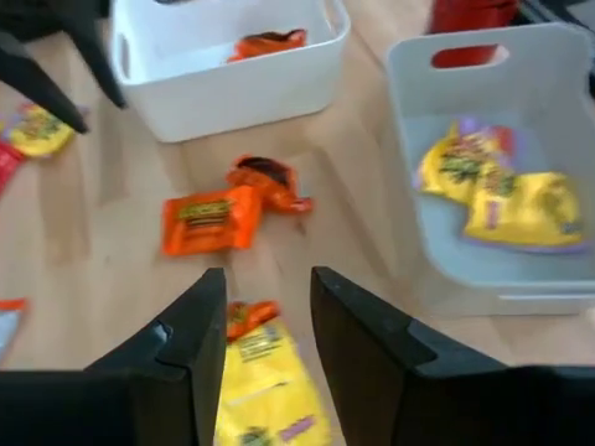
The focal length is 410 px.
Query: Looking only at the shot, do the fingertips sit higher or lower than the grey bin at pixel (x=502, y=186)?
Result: In the shot, the fingertips appear lower than the grey bin at pixel (x=502, y=186).
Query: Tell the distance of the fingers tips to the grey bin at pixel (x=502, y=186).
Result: Looks like 264 mm.
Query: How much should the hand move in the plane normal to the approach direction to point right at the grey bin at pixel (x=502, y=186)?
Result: Shift 182 mm right and 24 mm down.
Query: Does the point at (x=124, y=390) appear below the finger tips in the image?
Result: Yes.
